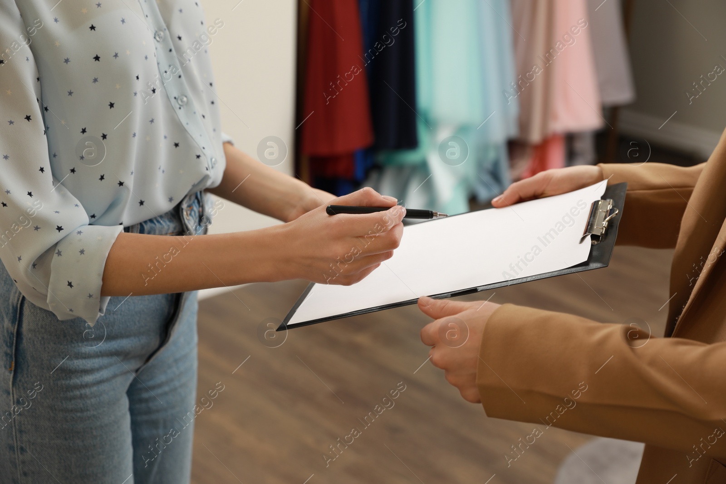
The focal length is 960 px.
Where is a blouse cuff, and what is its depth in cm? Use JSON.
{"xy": [80, 273], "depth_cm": 81.4}
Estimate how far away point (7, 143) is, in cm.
79.4
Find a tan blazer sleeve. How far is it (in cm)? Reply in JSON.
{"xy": [653, 201], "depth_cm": 101.2}
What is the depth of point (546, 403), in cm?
79.5
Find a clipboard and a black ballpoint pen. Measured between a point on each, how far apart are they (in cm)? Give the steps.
Clipboard: pixel (595, 258), depth ~ 83.0 cm
Black ballpoint pen: pixel (375, 210), depth ~ 86.7 cm
Offset in the image plane ~ 19.4 cm
Depth offset = 86.7 - 83.0 = 3.7 cm
Total distance = sqrt(offset in the image plane**2 + depth offset**2) = sqrt(19.4**2 + 3.7**2) = 19.7 cm
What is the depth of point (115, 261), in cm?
82.7
